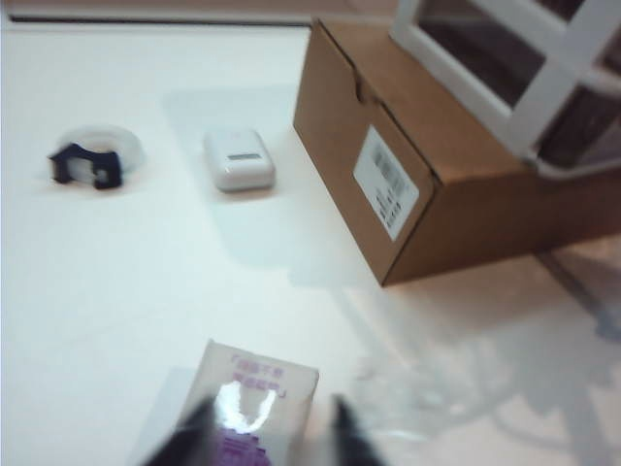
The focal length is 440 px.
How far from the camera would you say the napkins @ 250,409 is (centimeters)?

17.4 cm

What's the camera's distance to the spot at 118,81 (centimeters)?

35.7 cm

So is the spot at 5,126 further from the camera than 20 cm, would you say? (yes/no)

yes

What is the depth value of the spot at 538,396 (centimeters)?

24.7 cm

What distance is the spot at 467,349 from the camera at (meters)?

0.258 m

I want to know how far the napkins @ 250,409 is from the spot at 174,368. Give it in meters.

0.058 m

